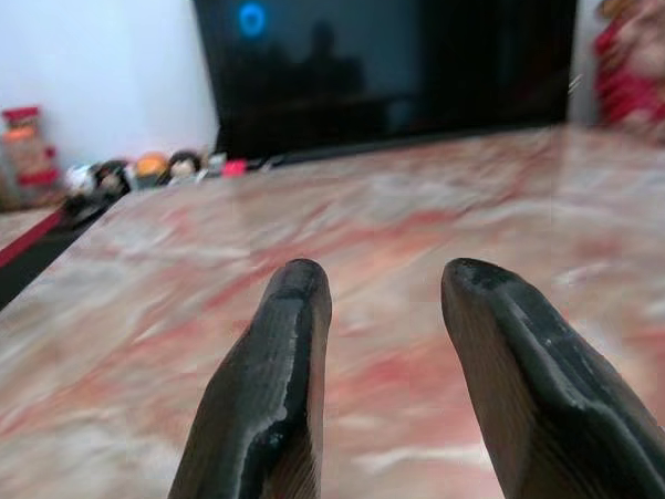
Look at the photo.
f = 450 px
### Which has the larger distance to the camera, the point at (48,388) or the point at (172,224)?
The point at (172,224)

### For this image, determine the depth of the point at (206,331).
0.372 meters

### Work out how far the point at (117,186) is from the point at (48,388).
1.170 meters

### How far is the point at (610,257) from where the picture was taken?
0.393 meters

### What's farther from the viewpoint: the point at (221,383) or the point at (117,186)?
The point at (117,186)

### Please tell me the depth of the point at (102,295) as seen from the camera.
0.461 meters

